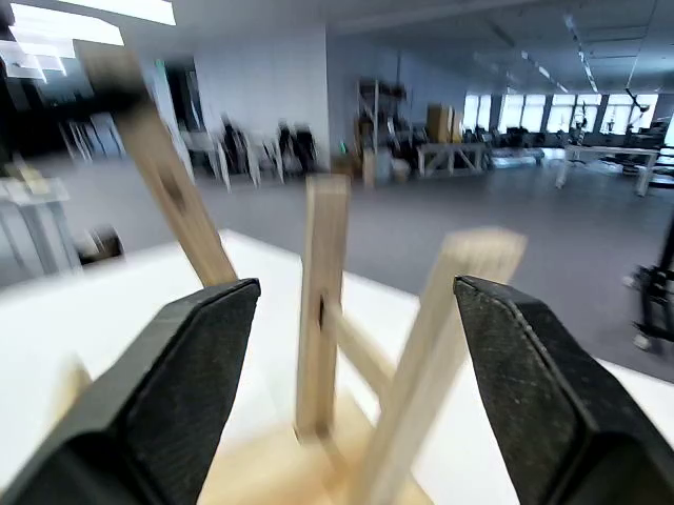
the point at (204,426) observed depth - 6.8 cm
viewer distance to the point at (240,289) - 9.0 cm
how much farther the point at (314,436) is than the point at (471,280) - 19.3 cm
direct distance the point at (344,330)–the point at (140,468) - 16.0 cm
